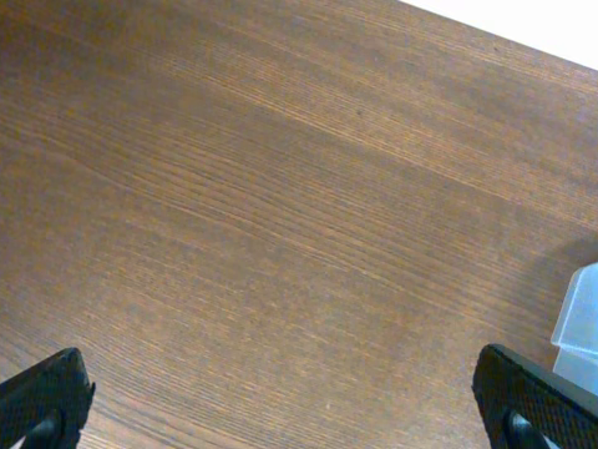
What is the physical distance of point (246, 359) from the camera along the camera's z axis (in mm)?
299

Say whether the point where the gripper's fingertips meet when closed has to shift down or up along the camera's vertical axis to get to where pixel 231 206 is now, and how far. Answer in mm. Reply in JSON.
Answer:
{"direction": "up", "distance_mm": 48}

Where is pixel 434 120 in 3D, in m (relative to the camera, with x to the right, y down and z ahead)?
(0.115, -0.088, 0.346)

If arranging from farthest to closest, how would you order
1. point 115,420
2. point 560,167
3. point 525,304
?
point 560,167, point 525,304, point 115,420

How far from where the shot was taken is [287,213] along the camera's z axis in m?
0.324

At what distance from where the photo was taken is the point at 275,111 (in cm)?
34.1

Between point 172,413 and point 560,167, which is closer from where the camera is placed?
point 172,413

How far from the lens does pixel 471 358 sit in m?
0.307

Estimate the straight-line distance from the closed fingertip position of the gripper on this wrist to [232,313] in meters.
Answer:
0.218

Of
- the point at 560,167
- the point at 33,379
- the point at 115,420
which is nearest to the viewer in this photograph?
the point at 33,379

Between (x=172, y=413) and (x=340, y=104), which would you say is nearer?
(x=172, y=413)

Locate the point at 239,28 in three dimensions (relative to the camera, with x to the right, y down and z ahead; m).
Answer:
(-0.053, -0.174, 0.357)

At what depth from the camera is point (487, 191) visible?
33.5 centimetres

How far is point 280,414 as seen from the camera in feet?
0.959

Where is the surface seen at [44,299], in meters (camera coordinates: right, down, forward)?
(-0.194, 0.058, 0.301)

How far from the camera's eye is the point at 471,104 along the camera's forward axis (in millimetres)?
351

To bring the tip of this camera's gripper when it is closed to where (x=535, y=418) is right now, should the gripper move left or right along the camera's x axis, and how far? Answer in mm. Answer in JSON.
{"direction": "right", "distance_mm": 47}

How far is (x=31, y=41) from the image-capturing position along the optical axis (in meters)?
0.345

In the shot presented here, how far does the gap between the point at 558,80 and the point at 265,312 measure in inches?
12.74

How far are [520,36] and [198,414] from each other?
1.358 ft

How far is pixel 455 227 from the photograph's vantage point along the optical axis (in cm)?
32.8

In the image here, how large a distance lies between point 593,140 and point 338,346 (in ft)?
0.916

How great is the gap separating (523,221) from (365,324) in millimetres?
155

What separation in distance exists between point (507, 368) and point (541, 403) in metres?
0.011

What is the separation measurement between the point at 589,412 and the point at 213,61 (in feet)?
1.157

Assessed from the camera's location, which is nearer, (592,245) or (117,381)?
(117,381)

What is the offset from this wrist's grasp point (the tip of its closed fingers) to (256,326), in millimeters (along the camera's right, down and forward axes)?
(-29, 43, 209)
